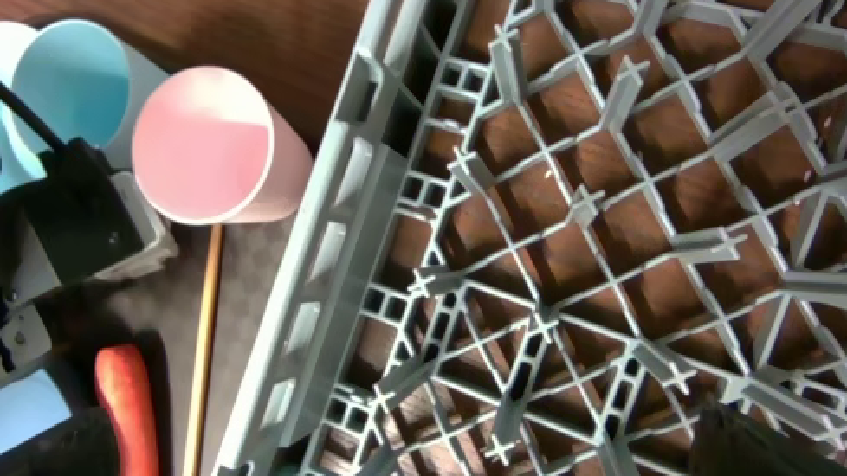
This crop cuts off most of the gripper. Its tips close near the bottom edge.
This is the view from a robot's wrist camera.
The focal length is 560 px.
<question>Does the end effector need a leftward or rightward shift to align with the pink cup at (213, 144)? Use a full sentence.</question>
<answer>In the photo, the pink cup at (213, 144) is found to the left of the gripper.</answer>
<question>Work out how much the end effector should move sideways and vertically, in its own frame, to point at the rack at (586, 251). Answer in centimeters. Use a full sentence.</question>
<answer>The alignment correction needed for the rack at (586, 251) in the gripper's frame is 9.5 cm to the right and 5.6 cm down.</answer>
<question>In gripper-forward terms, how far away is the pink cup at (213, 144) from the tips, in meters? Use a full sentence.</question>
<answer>The forward offset of the pink cup at (213, 144) from the gripper's fingertips along the approach axis is 0.235 m.</answer>
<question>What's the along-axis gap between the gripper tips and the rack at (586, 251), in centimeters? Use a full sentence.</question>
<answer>Moving straight along its axis, the tool tip reaches the level of the rack at (586, 251) after 20.2 cm.</answer>
